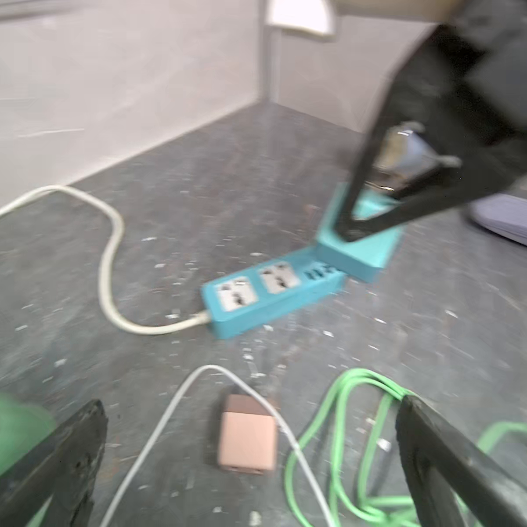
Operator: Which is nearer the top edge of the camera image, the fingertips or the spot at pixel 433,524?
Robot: The fingertips are closer to the top edge than the spot at pixel 433,524.
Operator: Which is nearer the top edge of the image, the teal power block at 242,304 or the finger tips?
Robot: The teal power block at 242,304 is closer to the top edge than the finger tips.
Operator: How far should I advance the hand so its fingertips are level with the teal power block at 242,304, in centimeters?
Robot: I'd say 18.1 centimeters.
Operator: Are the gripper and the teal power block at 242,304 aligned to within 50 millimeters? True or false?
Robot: False.
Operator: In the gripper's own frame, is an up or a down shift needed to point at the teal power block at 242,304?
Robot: Shift down.
